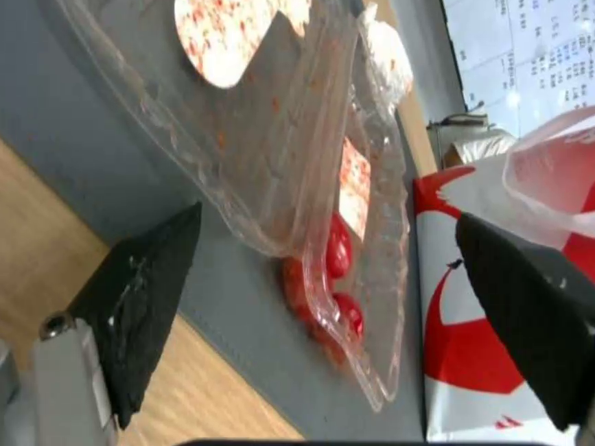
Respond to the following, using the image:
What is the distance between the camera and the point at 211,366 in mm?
120

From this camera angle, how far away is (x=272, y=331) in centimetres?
15.2

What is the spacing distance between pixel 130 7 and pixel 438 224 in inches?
15.46

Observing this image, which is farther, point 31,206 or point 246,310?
point 246,310

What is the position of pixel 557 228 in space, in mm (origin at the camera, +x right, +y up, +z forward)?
(237, -4, 296)

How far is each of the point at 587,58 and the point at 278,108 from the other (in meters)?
3.24

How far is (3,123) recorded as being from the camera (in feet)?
0.26

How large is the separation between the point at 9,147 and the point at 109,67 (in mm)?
35

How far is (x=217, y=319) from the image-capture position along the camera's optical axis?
0.13m

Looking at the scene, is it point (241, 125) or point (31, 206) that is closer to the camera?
point (31, 206)

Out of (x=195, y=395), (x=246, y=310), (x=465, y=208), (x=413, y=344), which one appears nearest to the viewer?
(x=195, y=395)

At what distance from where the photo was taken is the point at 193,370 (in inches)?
4.47

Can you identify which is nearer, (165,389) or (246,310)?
(165,389)

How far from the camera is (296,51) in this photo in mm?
214

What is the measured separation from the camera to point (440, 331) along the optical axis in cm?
34.0

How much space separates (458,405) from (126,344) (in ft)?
1.05

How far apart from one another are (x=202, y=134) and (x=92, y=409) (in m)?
0.09

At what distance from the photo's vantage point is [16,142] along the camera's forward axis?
0.08m

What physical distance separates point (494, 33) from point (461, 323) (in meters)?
2.90

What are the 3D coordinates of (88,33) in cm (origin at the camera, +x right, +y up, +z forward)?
(-6.3, 4.3, 10.0)

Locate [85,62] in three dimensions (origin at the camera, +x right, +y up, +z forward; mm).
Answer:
(-62, 35, 98)

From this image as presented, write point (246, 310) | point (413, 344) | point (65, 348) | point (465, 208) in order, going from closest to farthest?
point (65, 348)
point (246, 310)
point (413, 344)
point (465, 208)

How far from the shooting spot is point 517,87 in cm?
276.6
